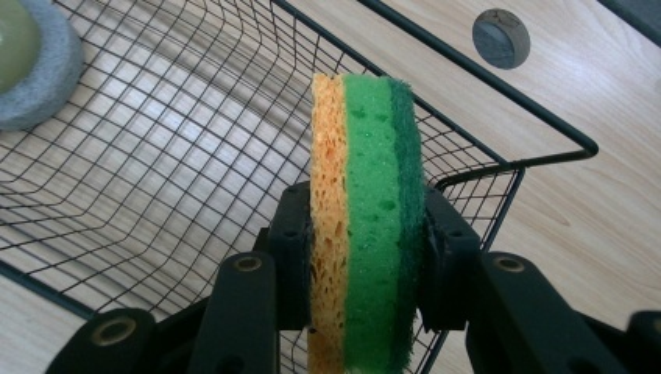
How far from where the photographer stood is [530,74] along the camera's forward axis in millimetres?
259

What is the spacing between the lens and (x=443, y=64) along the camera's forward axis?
246 mm

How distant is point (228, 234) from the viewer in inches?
8.01

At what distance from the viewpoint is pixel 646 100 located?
276mm

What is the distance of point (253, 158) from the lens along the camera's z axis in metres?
0.211

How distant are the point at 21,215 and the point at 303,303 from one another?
192 mm

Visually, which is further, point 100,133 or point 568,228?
point 568,228

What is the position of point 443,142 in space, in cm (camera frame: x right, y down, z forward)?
(7.9, -3.1, 23.6)

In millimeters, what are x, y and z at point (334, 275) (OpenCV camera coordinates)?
(1, 20, 78)

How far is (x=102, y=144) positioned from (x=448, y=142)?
22.0cm

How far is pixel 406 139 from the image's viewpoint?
8.2cm

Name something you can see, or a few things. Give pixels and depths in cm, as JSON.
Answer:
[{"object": "round grey plug", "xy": [501, 38], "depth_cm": 28.1}, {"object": "dish", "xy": [36, 53], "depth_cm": 17.6}, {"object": "sponge", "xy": [367, 203], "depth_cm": 7.7}]

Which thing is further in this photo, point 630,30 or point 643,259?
point 630,30

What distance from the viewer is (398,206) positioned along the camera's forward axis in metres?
0.078

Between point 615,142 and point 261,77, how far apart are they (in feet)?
0.905

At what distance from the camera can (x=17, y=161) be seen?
0.619 feet

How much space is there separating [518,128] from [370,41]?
12.7 cm
